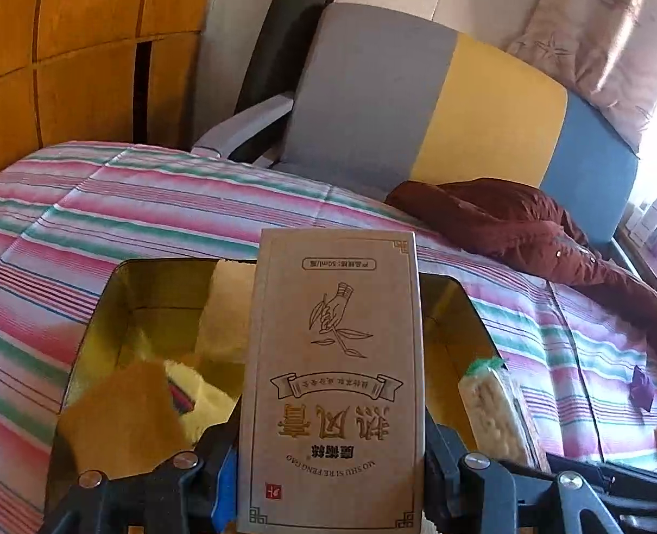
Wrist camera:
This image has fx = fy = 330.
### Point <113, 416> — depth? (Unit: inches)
Point <113, 416> sits about 4.0 in away.

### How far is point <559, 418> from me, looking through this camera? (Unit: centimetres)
25.9 cm.

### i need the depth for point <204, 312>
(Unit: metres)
Point <204, 312> sits about 0.196 m away.

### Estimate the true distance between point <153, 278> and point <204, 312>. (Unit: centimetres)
The distance is about 6.6 cm.

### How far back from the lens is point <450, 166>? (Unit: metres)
The depth is 0.876 m.

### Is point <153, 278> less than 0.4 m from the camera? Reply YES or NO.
YES

